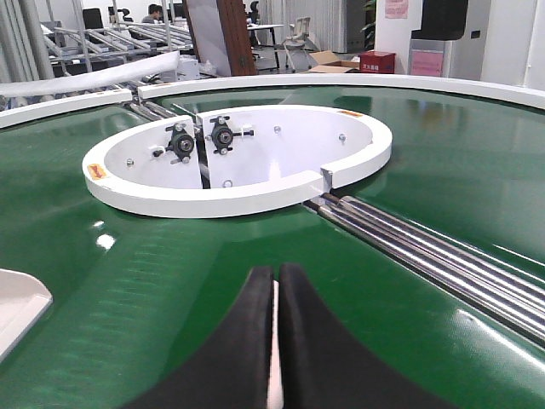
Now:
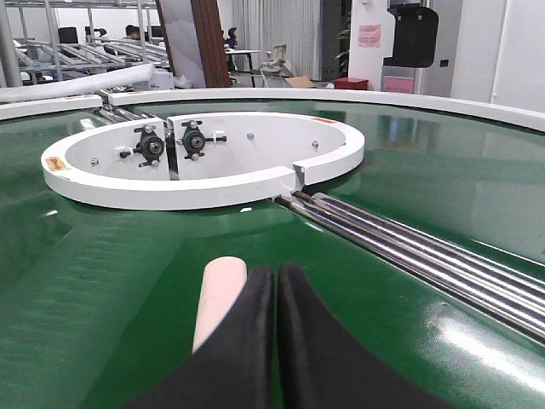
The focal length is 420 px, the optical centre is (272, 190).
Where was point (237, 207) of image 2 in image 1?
[268, 213]
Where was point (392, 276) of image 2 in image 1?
[419, 288]
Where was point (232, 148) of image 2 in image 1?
[259, 142]
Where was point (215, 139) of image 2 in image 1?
[243, 133]
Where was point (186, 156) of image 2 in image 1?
[215, 150]
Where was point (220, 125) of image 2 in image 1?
[248, 120]
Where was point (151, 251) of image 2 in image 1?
[190, 262]
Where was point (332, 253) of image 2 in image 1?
[361, 263]
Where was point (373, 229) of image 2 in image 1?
[400, 236]
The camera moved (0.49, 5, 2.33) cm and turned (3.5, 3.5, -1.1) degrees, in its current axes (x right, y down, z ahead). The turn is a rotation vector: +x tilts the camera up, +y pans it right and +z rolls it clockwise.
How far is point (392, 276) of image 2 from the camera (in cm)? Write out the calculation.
Match in image 1: (419, 288)
Lens distortion: small
With the camera's turn undone = (419, 288) rotated by (-3.5, -3.5, 1.1) degrees = (391, 316)
Shift in y = 316 - 276 = 40 px
Pixels from centre = 316 - 190 = 126 px
Depth = (focal length * move down - pixels from centre * move ahead) / shift = (420 * 5 - 126 * 2.33) / 40 = (2100 - 293.58) / 40 = 1806.42 / 40 = 45.2 cm
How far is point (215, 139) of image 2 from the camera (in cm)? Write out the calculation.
Match in image 1: (243, 133)
Lens distortion: small
With the camera's turn undone = (243, 133) rotated by (-3.5, -3.5, 1.1) degrees = (218, 158)
Shift in y = 158 - 139 = 19 px
Pixels from centre = 158 - 190 = -32 px
Depth = (focal length * move down - pixels from centre * move ahead) / shift = (420 * 5 - (-32) * 2.33) / 19 = (2100 - (-74.56)) / 19 = 2174.56 / 19 = 114.5 cm
